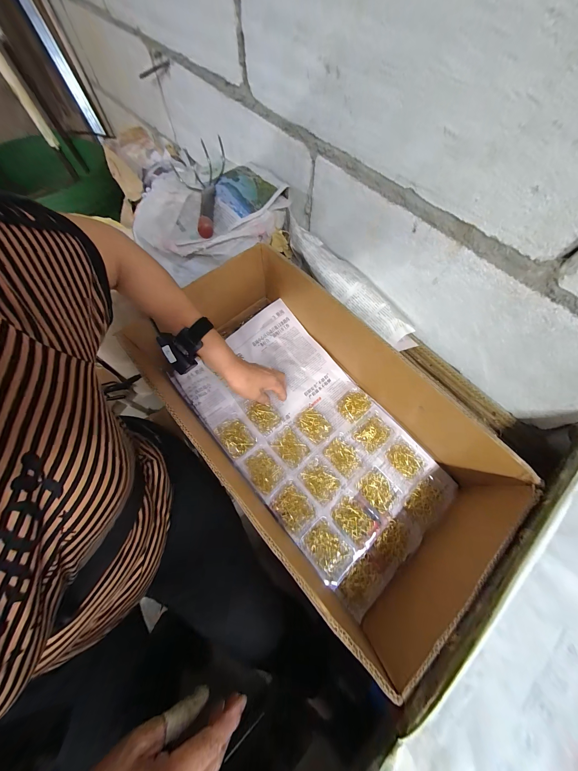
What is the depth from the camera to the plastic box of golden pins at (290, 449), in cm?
48.2
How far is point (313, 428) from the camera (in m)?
0.493
